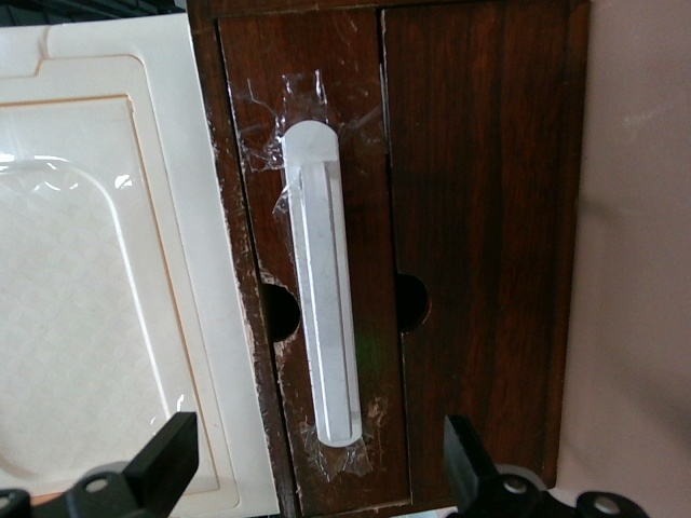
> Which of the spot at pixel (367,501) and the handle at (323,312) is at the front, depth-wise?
the handle at (323,312)
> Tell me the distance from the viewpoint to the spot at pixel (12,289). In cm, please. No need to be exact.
25 centimetres
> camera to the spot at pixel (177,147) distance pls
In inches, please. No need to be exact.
9 inches
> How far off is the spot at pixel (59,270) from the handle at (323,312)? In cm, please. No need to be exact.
16 centimetres
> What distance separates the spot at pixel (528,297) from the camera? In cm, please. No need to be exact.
27 centimetres
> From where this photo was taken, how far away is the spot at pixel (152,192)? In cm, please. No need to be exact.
24 centimetres
